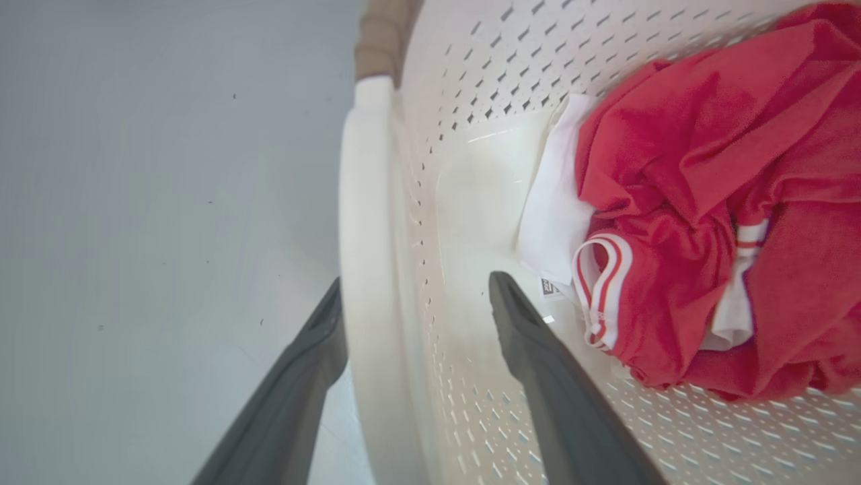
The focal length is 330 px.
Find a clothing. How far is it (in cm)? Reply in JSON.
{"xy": [718, 147], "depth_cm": 16.0}
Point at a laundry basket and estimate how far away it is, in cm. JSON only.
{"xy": [453, 112], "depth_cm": 18.0}
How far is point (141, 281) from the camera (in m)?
0.213
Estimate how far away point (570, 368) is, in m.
0.068
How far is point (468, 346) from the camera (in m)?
0.216
